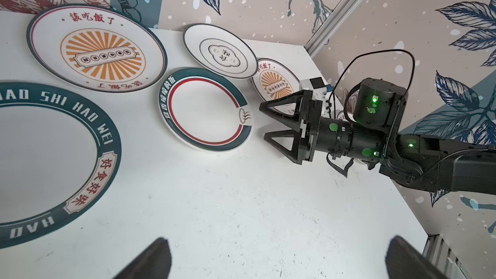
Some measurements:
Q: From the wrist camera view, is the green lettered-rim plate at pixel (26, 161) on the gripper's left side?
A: yes
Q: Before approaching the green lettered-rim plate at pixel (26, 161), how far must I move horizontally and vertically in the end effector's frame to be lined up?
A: 278 millimetres left, 66 millimetres down
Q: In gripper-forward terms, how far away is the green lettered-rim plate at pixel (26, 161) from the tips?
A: ~147 millimetres
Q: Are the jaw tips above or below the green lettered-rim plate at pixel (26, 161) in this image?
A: below
